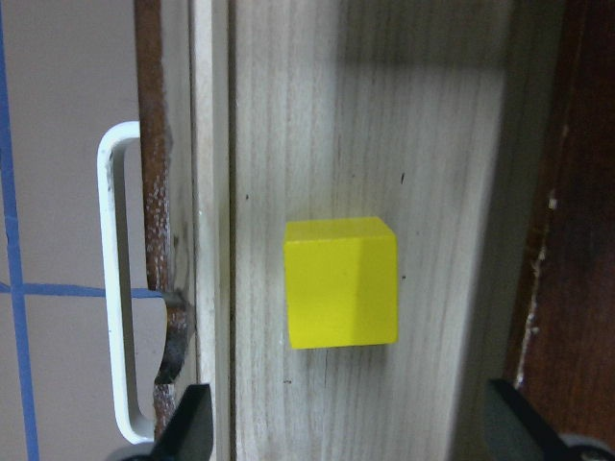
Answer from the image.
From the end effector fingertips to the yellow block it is 54 mm.
